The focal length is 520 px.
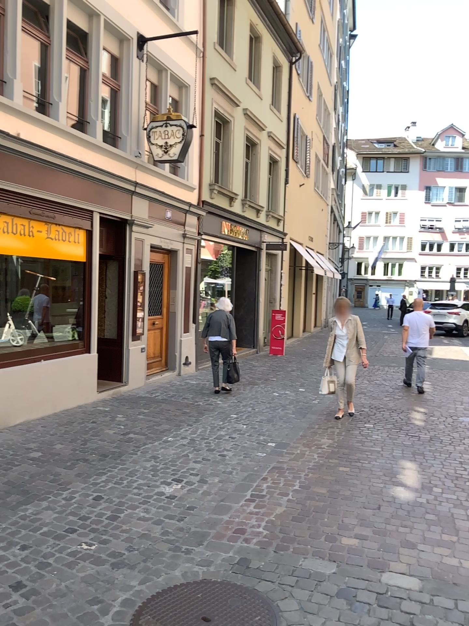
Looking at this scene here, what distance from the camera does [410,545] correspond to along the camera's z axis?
10.9 feet

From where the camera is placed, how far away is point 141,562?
10.0 feet

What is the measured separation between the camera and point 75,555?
122 inches

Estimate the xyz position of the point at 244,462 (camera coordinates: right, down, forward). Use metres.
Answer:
(0.08, 1.42, 4.90)

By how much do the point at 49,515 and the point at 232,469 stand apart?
1670 mm

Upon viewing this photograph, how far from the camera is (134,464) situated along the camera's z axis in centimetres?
470

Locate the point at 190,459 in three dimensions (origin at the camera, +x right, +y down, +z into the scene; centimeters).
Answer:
(-42, 140, 492)

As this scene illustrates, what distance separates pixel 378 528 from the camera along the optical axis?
356 centimetres

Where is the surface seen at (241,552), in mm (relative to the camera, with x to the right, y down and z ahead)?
(39, 1484, 3207)

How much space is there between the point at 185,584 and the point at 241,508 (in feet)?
3.45

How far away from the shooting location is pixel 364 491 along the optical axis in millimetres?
4230

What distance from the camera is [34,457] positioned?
186 inches

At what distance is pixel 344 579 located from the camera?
2.92m

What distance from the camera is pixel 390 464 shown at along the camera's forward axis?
491 cm
